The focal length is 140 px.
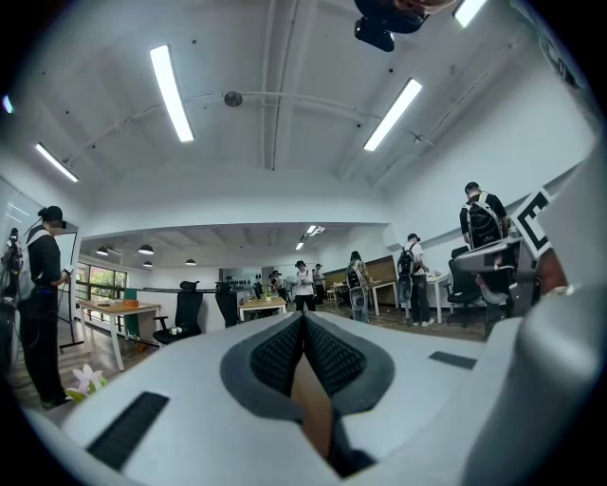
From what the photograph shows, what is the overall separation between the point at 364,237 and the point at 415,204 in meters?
2.102

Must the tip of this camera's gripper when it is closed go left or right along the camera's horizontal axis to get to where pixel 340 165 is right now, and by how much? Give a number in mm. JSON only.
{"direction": "right", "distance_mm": 876}

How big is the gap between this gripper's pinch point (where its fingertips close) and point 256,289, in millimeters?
4026

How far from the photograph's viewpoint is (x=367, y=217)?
9.908 ft

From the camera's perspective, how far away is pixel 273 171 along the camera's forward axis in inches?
111.78

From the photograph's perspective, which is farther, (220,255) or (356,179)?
(220,255)

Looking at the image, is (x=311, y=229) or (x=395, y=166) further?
(x=311, y=229)

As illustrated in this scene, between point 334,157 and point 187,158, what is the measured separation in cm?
312.5

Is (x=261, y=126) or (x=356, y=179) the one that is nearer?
(x=261, y=126)

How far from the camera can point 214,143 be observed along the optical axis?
83.93 inches

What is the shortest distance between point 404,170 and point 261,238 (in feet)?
16.211

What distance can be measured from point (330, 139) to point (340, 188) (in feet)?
3.597

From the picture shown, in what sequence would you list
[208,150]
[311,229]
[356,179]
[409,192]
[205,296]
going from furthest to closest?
[311,229], [356,179], [409,192], [208,150], [205,296]

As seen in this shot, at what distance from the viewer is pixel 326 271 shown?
560.7cm

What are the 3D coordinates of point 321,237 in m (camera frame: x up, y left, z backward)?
(0.111, -0.828, -5.765)

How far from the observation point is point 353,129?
211.0cm

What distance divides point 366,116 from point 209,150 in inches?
114.87

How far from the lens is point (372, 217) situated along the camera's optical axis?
120.11 inches

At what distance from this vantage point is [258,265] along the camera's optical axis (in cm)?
521.9

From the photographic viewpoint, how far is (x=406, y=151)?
222.1 centimetres

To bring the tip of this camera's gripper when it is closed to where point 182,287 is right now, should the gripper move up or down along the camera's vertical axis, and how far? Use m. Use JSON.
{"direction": "down", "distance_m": 0.657}

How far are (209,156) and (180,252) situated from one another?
505.8 centimetres

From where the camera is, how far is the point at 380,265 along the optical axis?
378.9 centimetres

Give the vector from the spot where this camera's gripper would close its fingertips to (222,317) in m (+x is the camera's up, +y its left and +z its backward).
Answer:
(-1.110, 1.200, -1.734)

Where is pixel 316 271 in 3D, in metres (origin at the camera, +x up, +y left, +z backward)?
(-1.227, -0.571, -5.468)

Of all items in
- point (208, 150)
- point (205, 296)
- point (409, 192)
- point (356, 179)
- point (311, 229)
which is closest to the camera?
point (205, 296)

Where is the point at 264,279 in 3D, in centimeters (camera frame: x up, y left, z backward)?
(-142.5, 136.4, -501.9)
